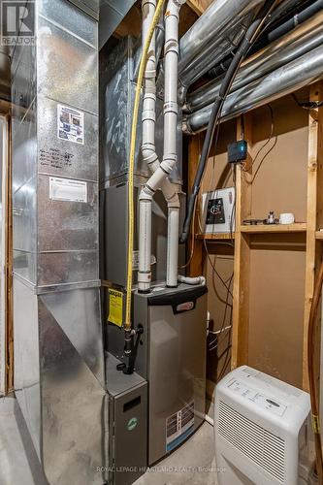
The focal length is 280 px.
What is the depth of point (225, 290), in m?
1.742
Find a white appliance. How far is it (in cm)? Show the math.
Location: (219, 210)
Endpoints: (216, 232), (222, 188)
Size in pixels = sqrt((222 - 216)^2 + (232 - 188)^2) = 44 px
True size ≈ 27.2 cm
Distance = focal length * true size / size in pixels = 280 * 27.2 / 44 = 173.1 cm
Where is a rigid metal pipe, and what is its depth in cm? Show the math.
Location: (214, 52)
Endpoints: (180, 83), (252, 16)
Size in pixels = sqrt((252 - 180)^2 + (83 - 16)^2) = 98 px
True size ≈ 46.7 cm
Distance = focal length * true size / size in pixels = 280 * 46.7 / 98 = 133.4 cm
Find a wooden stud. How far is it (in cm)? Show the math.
Location: (242, 252)
Endpoints: (239, 365), (244, 116)
Size in pixels = sqrt((244 - 239)^2 + (365 - 116)^2) = 249 px
True size ≈ 138.1 cm
Distance = focal length * true size / size in pixels = 280 * 138.1 / 249 = 155.3 cm
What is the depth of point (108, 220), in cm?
145.3
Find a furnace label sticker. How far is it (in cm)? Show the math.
Location: (179, 427)
Endpoints: (167, 451), (193, 402)
Size in pixels = sqrt((193 - 167)^2 + (451 - 402)^2) = 55 px
True size ≈ 27.7 cm
Distance = focal length * true size / size in pixels = 280 * 27.7 / 55 = 141.0 cm
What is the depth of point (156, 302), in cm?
125.8
